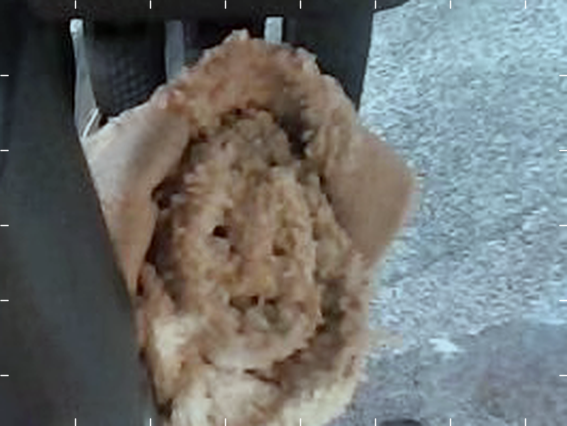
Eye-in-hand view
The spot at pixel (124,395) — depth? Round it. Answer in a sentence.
It's roughly 8 centimetres from the lens.
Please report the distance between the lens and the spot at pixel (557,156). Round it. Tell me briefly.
59 centimetres, roughly.
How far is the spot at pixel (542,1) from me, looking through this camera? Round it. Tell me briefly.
Somewhere near 60 centimetres.
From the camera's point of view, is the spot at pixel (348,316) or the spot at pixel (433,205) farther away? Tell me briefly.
The spot at pixel (433,205), I'd say.
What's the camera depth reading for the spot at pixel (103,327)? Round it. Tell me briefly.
Estimated at 8 centimetres.
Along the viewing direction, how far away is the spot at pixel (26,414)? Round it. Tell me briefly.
About 7 centimetres.
